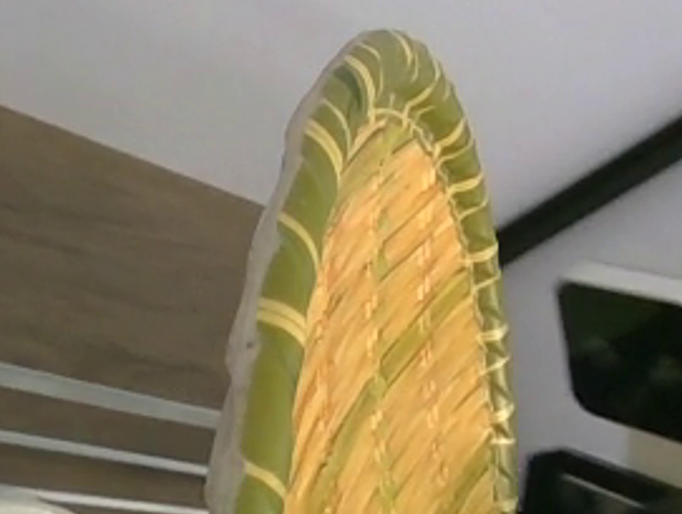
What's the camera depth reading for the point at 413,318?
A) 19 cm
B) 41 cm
A
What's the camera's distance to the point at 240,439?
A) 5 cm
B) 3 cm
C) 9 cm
C
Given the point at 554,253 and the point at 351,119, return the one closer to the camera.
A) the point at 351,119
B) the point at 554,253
A
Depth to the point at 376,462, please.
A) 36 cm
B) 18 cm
B
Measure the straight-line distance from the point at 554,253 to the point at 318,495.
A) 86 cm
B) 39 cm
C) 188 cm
A
